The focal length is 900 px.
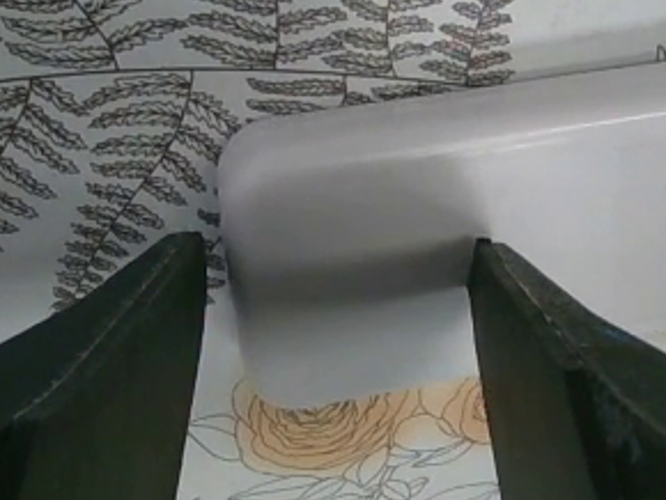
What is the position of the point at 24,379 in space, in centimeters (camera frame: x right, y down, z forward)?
(-3.0, 1.2, 8.8)

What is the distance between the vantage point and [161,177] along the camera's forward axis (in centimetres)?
15.0

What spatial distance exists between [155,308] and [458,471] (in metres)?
0.115

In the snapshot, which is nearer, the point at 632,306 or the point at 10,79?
the point at 10,79

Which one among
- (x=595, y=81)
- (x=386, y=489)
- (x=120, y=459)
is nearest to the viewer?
(x=120, y=459)

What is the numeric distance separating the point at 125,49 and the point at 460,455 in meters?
0.121

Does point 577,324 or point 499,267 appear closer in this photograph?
point 577,324

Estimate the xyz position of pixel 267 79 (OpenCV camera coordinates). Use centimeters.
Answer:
(-1.1, -2.8, 14.4)

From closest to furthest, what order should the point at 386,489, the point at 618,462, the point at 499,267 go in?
the point at 618,462 → the point at 499,267 → the point at 386,489

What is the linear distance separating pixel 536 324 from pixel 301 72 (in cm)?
6.3

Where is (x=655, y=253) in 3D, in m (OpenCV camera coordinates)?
(0.058, 0.000, 0.161)

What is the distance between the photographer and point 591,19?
0.151 m

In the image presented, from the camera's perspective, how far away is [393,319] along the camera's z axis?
157 millimetres

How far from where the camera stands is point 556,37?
15.2cm

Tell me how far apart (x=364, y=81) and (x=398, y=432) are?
3.30 inches

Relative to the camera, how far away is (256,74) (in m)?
0.143

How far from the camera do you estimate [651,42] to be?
0.157 metres

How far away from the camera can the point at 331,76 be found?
14.6cm

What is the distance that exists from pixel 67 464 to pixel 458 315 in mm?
89

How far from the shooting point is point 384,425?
196 millimetres

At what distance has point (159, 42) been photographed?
13.6 centimetres

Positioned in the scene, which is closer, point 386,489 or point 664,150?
point 664,150

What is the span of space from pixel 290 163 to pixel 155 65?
2.7cm
